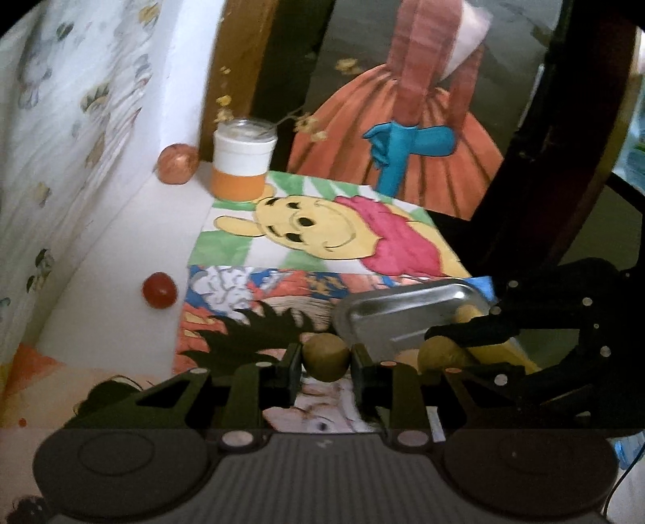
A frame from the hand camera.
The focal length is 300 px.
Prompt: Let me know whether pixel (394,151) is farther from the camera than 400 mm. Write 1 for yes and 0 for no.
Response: 1

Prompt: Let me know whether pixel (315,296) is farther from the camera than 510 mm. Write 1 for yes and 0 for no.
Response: 0

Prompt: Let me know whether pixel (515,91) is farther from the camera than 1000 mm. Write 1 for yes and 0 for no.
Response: 0

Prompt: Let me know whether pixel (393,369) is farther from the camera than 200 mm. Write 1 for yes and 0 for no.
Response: 0

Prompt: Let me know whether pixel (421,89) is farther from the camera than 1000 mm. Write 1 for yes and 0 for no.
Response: 0

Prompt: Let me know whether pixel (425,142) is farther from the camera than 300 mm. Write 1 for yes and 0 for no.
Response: 1

